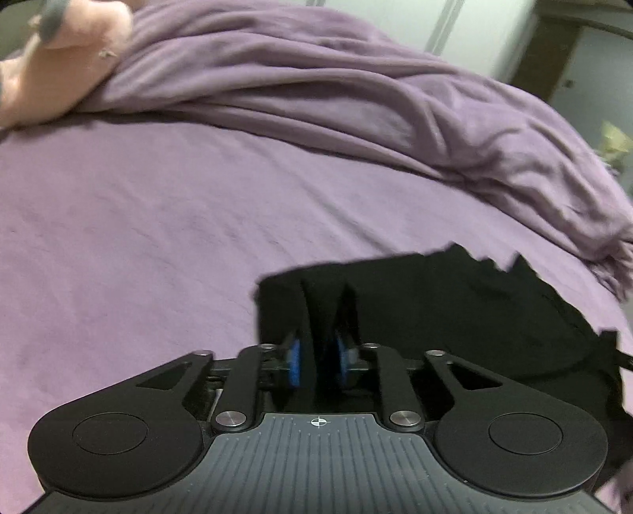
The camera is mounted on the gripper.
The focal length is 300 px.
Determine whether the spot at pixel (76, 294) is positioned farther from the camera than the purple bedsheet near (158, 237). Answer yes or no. no
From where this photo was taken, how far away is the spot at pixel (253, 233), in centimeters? Roughly 24.7 centimeters.
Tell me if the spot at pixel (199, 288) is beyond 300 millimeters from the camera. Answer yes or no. no
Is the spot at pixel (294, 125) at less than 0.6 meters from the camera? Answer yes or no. yes
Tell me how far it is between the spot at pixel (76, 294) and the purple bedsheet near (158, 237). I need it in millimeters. 83 millimeters
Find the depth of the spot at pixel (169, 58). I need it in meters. Approximately 0.313 meters.
